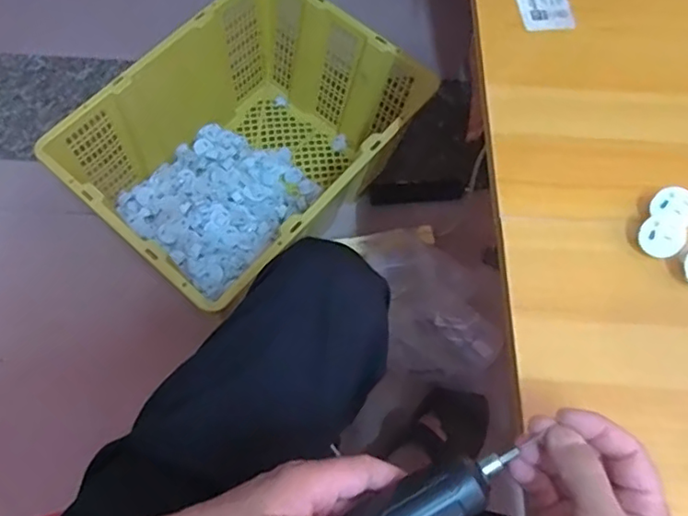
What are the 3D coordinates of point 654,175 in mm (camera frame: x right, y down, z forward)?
(261, -71, 529)

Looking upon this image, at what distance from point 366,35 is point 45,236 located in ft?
2.064

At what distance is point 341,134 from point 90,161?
438 millimetres

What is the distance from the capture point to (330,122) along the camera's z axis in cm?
109.4

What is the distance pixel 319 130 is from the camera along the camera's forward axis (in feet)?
3.578

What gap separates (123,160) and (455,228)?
22.13 inches

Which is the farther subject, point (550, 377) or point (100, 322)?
point (100, 322)

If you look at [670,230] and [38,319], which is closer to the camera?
[670,230]

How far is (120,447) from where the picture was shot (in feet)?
1.467

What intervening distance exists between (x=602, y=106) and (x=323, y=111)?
60.6cm

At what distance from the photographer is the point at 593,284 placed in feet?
1.570

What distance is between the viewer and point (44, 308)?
3.047 feet

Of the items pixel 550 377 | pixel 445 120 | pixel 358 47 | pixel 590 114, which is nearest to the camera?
pixel 550 377

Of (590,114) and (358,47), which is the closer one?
(590,114)

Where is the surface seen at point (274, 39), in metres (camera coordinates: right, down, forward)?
(-0.128, -0.395, 1.035)

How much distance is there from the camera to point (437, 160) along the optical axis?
1.069m

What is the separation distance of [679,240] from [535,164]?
0.121m

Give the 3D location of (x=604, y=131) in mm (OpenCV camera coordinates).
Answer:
(231, -114, 551)

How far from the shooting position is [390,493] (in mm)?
359

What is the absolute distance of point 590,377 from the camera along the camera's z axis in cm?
45.1

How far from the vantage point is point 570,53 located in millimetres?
575

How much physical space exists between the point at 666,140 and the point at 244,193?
614mm

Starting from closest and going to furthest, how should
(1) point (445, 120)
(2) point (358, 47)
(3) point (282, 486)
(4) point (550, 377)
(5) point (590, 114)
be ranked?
(3) point (282, 486) < (4) point (550, 377) < (5) point (590, 114) < (2) point (358, 47) < (1) point (445, 120)
